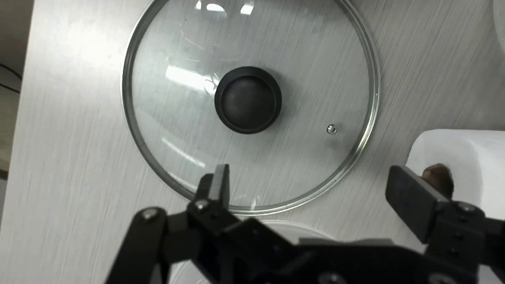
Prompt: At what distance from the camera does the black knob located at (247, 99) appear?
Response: 243 millimeters

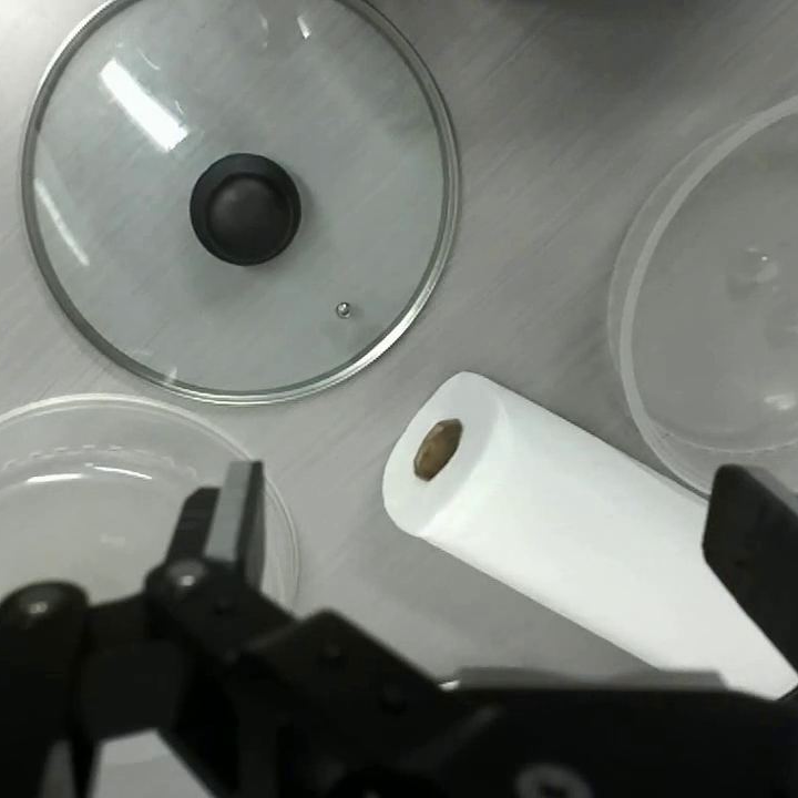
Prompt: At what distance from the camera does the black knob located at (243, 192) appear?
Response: 422 millimeters

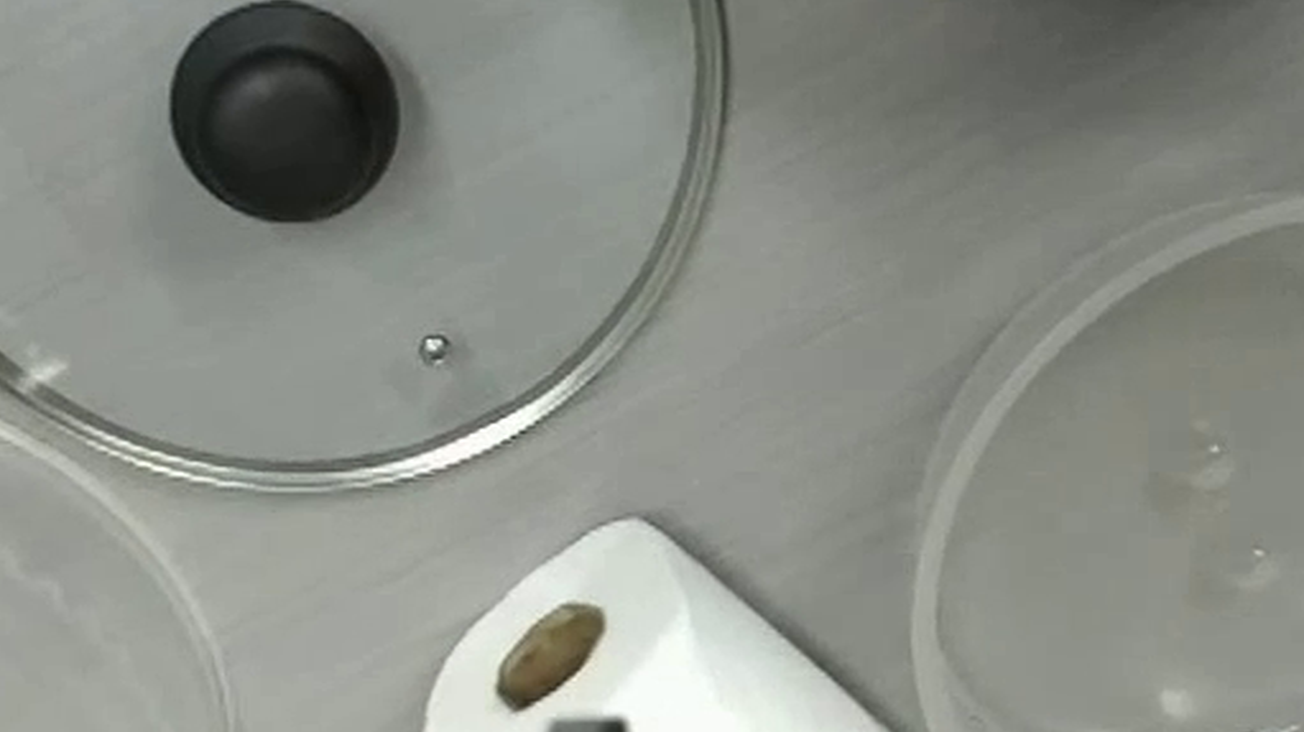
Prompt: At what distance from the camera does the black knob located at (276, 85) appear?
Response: 485 millimeters

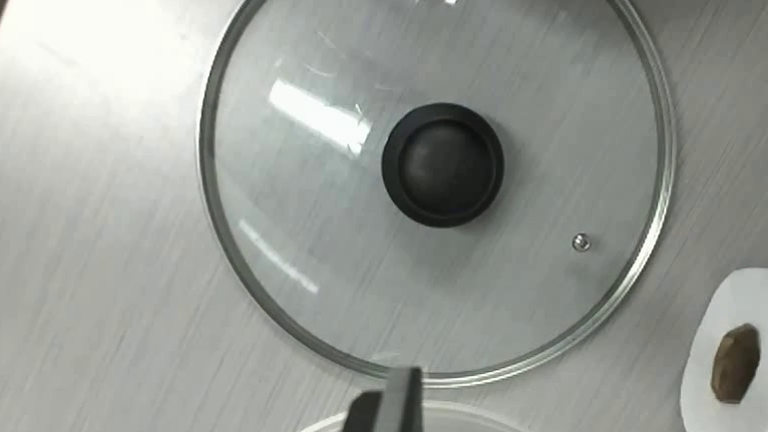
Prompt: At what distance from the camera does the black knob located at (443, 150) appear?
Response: 341 millimeters

